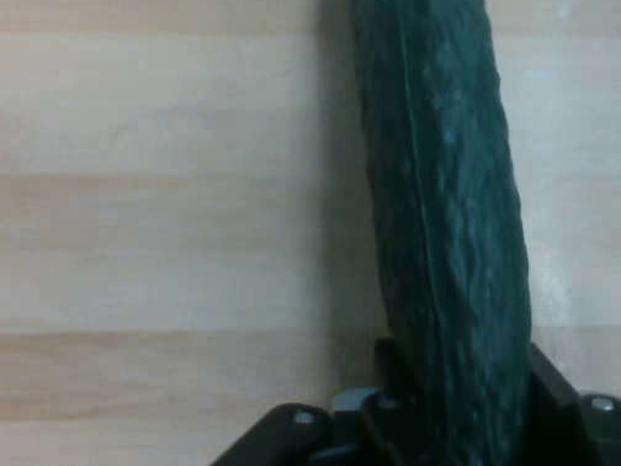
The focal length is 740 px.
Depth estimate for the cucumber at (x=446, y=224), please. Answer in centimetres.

roughly 15.0 centimetres

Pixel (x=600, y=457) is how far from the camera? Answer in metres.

roughly 0.109 metres

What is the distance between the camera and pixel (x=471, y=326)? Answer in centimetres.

roughly 14.4 centimetres

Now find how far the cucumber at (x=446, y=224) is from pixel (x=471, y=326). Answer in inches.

roughly 0.8 inches

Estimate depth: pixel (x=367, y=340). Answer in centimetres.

roughly 21.7 centimetres

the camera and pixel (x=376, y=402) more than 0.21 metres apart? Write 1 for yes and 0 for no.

0

